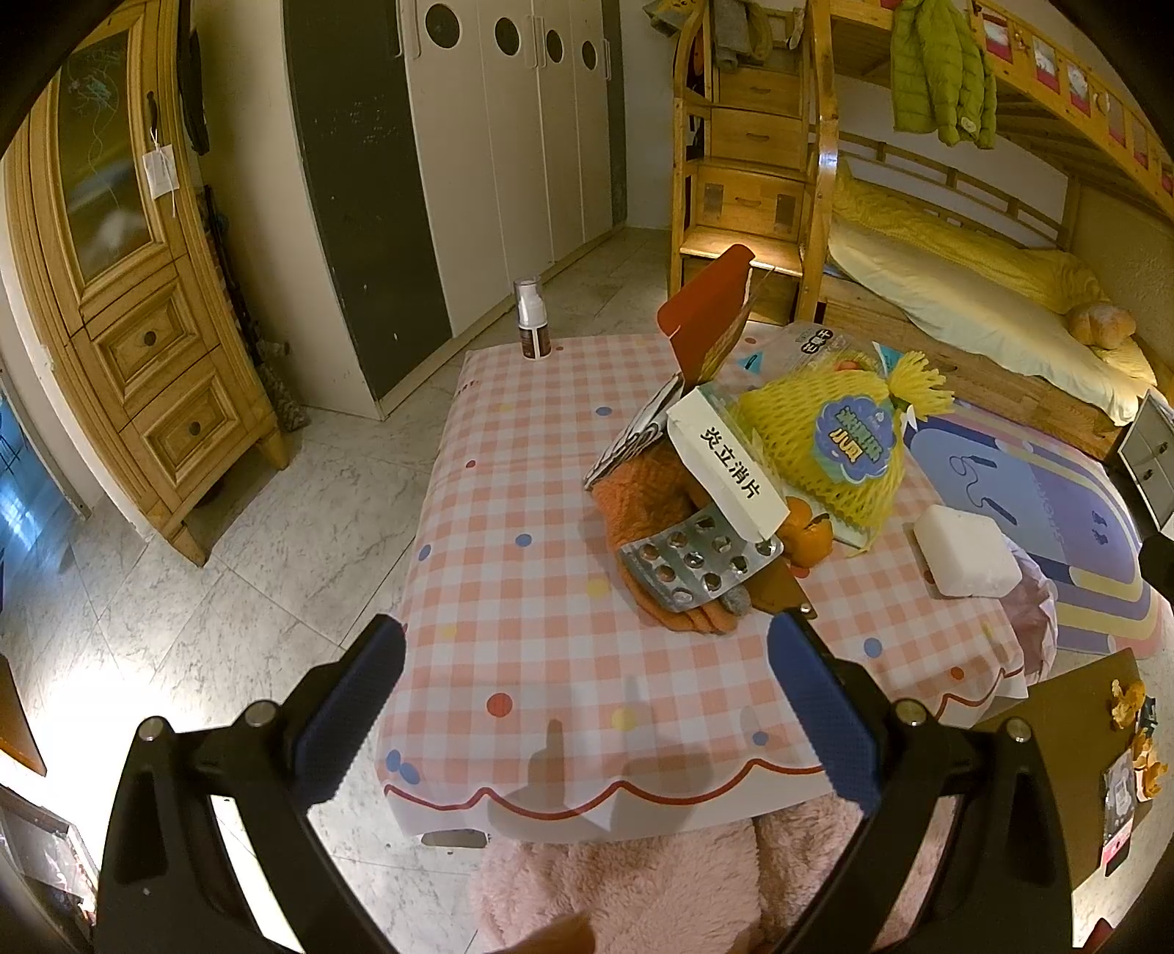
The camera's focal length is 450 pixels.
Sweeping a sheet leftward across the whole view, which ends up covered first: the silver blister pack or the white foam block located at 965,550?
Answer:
The white foam block.
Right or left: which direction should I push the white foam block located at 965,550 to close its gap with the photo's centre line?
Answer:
Left.
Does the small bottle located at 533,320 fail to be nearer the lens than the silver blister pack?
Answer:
Yes.
